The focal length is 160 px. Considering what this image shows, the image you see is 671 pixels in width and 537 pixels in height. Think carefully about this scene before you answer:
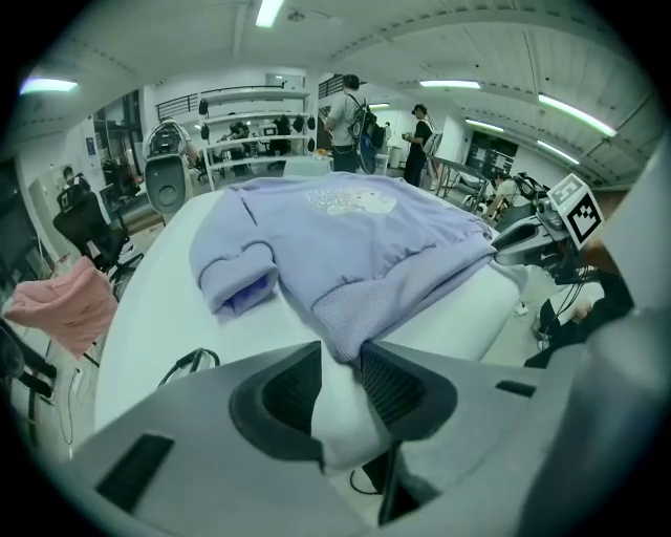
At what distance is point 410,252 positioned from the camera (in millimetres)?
202

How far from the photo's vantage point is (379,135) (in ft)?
5.707

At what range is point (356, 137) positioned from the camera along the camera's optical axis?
1662mm

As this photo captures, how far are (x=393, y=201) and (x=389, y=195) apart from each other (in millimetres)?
42

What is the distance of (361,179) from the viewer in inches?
17.66

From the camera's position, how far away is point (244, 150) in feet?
9.527

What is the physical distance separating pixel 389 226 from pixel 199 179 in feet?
16.212

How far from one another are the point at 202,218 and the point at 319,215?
23.2 cm

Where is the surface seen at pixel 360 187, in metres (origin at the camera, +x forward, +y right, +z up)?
(0.388, 0.058, 0.207)

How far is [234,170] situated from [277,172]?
1.237 metres

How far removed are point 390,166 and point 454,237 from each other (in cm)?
599.4

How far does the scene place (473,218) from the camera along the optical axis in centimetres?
35.0

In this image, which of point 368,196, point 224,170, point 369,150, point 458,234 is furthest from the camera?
point 224,170

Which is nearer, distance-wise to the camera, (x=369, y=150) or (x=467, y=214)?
(x=467, y=214)

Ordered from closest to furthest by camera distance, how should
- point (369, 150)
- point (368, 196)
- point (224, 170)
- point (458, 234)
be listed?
1. point (458, 234)
2. point (368, 196)
3. point (369, 150)
4. point (224, 170)

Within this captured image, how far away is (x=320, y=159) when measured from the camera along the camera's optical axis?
202.9 centimetres

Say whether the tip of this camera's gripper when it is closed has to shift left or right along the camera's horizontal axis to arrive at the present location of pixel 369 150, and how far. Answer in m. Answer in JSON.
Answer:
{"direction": "right", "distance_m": 0.420}

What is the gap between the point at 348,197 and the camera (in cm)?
32.6

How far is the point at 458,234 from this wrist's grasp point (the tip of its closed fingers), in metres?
0.294

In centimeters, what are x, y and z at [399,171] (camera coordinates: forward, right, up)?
(463.3, 206.9, 316.7)

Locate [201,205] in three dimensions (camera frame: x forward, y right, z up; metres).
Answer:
(0.303, -0.334, 0.150)

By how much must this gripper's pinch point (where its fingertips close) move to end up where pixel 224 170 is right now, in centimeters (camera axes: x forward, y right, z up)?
(293.2, -278.0, 240.4)

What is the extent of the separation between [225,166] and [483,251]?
3.358 meters

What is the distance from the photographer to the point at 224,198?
27.8cm

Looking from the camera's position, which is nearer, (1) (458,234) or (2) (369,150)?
(1) (458,234)
